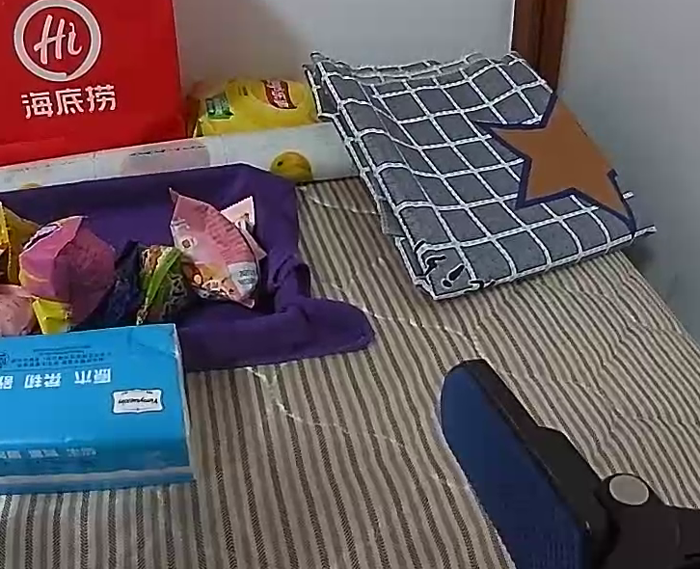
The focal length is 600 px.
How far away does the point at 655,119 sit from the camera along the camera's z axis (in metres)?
0.576

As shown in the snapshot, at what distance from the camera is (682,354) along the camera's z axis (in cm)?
43.1

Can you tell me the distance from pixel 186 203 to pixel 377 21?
16.31 inches

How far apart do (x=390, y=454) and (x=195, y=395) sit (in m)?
0.130

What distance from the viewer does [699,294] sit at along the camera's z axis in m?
0.553

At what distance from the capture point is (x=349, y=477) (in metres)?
0.339

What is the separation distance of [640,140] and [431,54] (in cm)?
29.2

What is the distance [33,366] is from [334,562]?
19.9 cm

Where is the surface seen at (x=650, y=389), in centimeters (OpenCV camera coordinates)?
(23.0, 8.4, 40.3)

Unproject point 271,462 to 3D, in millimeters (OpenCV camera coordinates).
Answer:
(-42, 107, 343)

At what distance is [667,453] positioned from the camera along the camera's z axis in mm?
359

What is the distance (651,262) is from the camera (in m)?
0.624

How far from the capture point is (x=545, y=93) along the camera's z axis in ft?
2.016

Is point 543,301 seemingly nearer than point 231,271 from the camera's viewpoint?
No

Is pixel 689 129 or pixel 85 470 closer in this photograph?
pixel 85 470

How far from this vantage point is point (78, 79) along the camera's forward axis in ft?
1.599

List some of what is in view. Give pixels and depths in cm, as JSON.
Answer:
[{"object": "yellow packet", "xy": [255, 103], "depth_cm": 60.3}, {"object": "folded checked cloth", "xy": [476, 162], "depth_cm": 55.9}]

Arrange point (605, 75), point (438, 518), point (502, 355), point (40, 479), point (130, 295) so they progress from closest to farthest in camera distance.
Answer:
point (40, 479) → point (438, 518) → point (130, 295) → point (502, 355) → point (605, 75)
